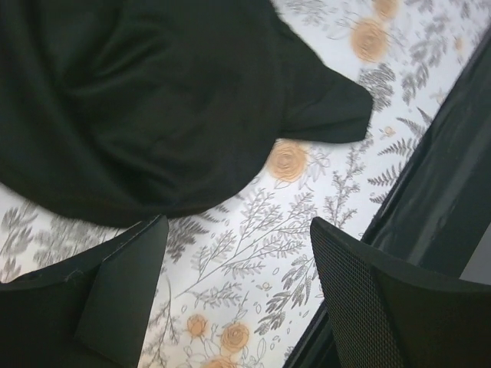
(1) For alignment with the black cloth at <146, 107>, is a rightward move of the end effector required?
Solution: no
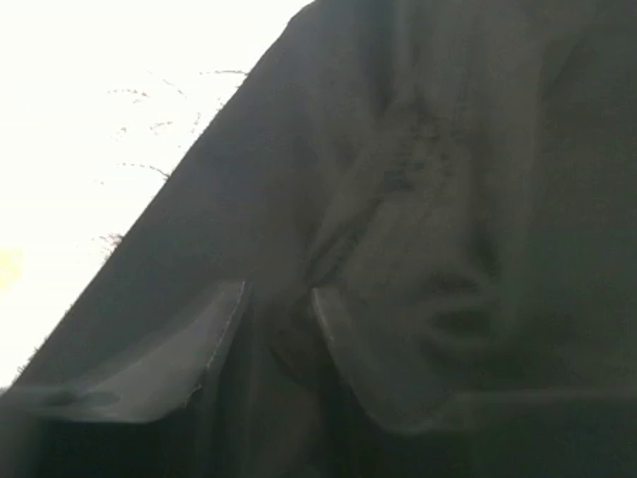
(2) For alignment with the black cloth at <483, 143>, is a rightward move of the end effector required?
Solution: yes
